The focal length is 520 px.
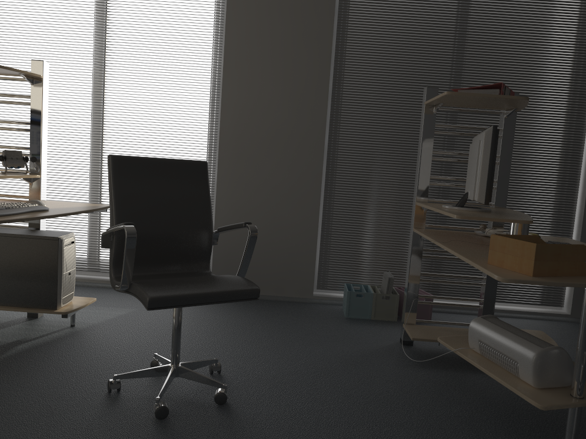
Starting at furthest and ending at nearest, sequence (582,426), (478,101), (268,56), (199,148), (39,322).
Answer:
(199,148)
(268,56)
(39,322)
(478,101)
(582,426)

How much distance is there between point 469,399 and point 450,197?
1.88m

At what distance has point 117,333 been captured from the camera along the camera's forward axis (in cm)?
306

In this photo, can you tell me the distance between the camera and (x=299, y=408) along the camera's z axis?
229 centimetres

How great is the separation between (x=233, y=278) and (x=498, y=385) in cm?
151

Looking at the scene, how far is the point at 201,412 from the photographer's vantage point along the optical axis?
218 cm

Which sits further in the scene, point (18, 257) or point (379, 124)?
point (379, 124)

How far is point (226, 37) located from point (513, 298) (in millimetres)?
2988

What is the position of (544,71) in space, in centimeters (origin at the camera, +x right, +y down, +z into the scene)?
(189, -111, 393)

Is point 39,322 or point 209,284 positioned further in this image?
point 39,322

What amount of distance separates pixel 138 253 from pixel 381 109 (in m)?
2.33

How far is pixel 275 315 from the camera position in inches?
144

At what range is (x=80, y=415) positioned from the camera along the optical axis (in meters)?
2.09

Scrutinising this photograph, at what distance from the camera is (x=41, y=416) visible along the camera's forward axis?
206cm

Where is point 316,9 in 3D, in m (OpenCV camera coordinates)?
(0.18, -1.55, 3.84)

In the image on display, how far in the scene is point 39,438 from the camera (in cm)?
191

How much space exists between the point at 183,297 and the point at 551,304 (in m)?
3.27

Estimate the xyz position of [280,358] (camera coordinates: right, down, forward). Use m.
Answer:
(-0.07, 0.76, 2.85)

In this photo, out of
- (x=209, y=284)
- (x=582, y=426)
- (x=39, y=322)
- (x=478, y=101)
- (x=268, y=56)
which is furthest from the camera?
(x=268, y=56)

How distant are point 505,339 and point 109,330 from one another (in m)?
2.19

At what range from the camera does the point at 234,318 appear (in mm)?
3505

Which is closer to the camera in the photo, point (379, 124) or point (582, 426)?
point (582, 426)

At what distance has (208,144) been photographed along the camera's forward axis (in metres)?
4.02
